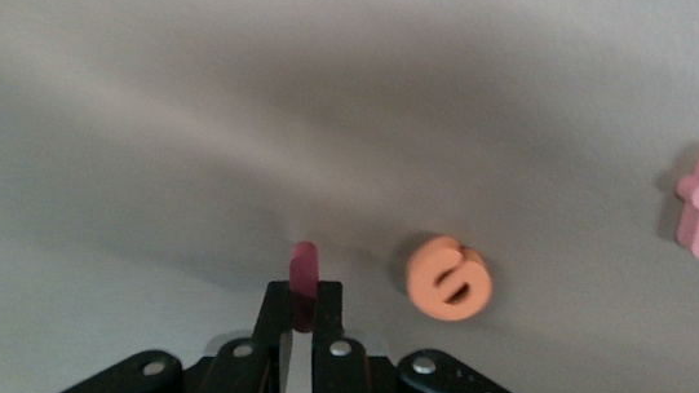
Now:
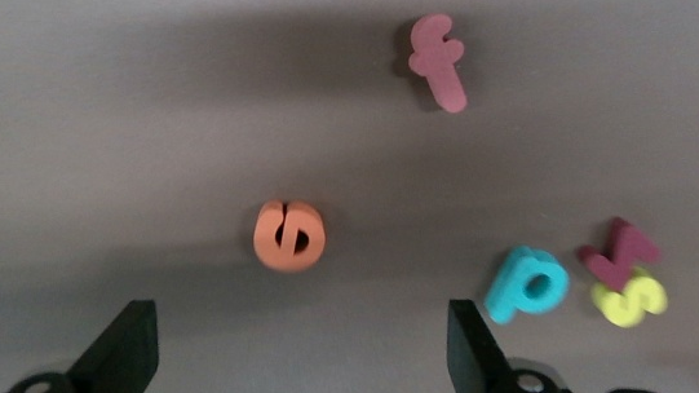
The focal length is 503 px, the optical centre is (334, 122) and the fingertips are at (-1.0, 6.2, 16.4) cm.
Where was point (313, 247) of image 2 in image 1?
[467, 306]
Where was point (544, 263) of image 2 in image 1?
out of view
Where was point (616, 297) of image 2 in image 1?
out of view
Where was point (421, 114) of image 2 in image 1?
[655, 238]
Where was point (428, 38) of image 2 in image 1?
out of view
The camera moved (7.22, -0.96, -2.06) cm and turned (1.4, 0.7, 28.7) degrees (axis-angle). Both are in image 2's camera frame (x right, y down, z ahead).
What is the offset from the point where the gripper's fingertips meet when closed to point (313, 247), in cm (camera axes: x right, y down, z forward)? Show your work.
Same point in image 1: (467, 306)
Lens distortion: small
Corrected for the turn = (467, 306) rotated by (-1.4, -0.7, -28.7) degrees = (537, 233)
Disparity in x = 537 - 313 = 224 px
Pixels from centre = 537 - 334 = 203 px
Depth = (focal length × move right - pixels from centre × move ahead) / disparity = (503 × 7.22 - 203 × (-2.06)) / 224 = (3631.66 - (-418.18)) / 224 = 4049.84 / 224 = 18.1 cm
Right of the camera = (x - centre x) × depth / focal length = (313 - 334) × 18.1 / 503 = -0.8 cm
Down from the camera = (y - centre y) × depth / focal length = (247 - 122) × 18.1 / 503 = 4.5 cm
Offset = (right, down, depth) - fingertips = (-0.8, 4.5, 18.1) - (-1.0, 6.2, 16.4) = (0.2, -1.7, 1.7) cm
If I closed now, would that point be between the fingertips? no
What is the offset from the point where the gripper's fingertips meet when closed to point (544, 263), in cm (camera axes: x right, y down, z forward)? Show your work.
Same point in image 1: out of view, so can't triangulate
Estimated depth ≈ 18.9 cm
Right of the camera = (x - centre x) × depth / focal length = (544 - 334) × 18.9 / 503 = 7.9 cm
Down from the camera = (y - centre y) × depth / focal length = (263 - 122) × 18.9 / 503 = 5.3 cm
Offset = (right, down, depth) - fingertips = (7.9, 5.3, 18.9) - (-1.0, 6.2, 16.4) = (8.9, -0.9, 2.5) cm
If I closed now, would that point be between the fingertips? no
